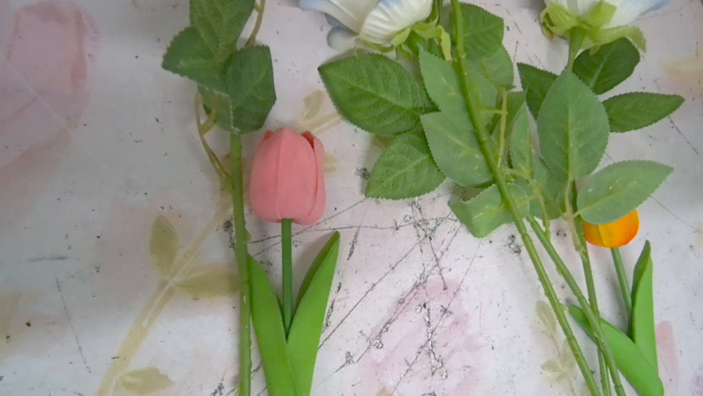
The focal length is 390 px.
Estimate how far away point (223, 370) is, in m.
0.191
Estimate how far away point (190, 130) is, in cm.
19.2
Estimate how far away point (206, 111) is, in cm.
18.1
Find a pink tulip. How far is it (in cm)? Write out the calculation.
Position in the image: (287, 178)
Edge pixels: (285, 218), (292, 129)
Size in pixels = √((292 - 285)² + (218 - 129)²) = 89 px
Actual size ≈ 3.9 cm
Distance from the camera = focal length · actual size / size in pixels = 390 · 3.9 / 89 = 17.1 cm
